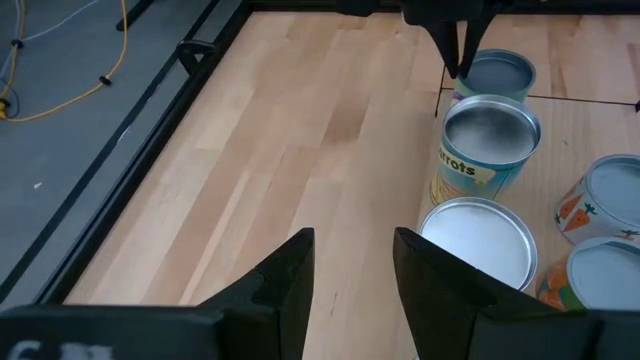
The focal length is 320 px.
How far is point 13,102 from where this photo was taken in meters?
2.361

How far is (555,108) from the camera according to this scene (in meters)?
0.358

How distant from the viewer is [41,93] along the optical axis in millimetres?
2369

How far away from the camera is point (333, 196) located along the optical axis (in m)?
0.401

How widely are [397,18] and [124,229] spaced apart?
21.73 inches

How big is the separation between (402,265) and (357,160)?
0.334 m

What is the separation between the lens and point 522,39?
1.613 ft

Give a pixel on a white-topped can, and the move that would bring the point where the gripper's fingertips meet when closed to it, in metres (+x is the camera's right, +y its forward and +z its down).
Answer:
[480,240], offset (0.089, 0.093, 0.017)

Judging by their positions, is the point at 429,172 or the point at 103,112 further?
the point at 103,112

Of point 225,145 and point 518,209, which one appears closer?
point 518,209

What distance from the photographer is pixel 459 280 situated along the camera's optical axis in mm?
68

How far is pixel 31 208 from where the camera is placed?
5.819 ft

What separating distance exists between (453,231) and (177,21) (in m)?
3.024

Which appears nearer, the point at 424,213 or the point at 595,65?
the point at 424,213

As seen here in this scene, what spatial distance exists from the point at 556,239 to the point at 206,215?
383 mm

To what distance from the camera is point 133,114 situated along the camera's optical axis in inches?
81.53

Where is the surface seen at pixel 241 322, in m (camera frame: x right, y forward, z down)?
(-0.010, 0.040, 0.017)

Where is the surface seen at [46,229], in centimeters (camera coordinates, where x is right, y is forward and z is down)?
(-144.3, 167.1, 24.1)
